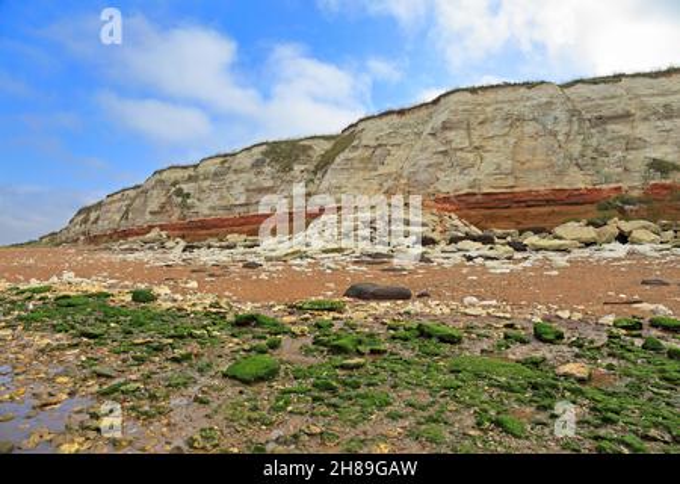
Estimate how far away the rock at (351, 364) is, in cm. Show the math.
Edge pixels: (338, 365), (365, 362)
True size ≈ 42.5 cm
Size in pixels = √((365 − 338)² + (365 − 362)²) = 27 px
Focal length ≈ 530 px
Depth = focal length × true size ÷ size in pixels = 530 × 42.5 ÷ 27 = 834.3 cm
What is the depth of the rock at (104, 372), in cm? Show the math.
Edge pixels: (92, 370), (117, 374)
True size ≈ 36.4 cm
Size in pixels = √((117 − 92)² + (374 − 370)²) = 25 px
Depth = focal length × true size ÷ size in pixels = 530 × 36.4 ÷ 25 = 771.7 cm
